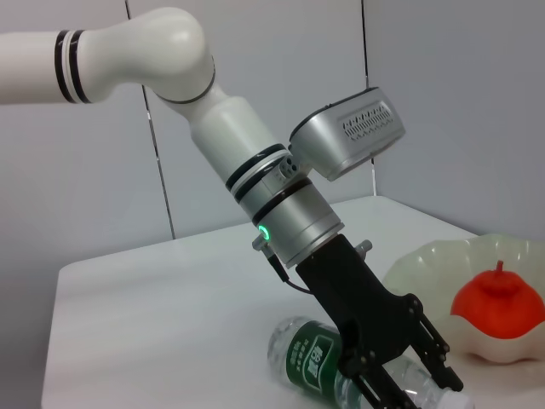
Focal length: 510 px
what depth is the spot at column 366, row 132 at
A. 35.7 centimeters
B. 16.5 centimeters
A
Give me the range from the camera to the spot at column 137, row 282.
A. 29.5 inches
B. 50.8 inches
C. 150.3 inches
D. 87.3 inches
A
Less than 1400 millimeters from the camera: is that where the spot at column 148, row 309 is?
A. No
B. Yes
B
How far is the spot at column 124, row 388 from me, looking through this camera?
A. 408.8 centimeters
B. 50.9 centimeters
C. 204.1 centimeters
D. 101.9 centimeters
B
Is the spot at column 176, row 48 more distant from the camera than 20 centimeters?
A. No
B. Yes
B
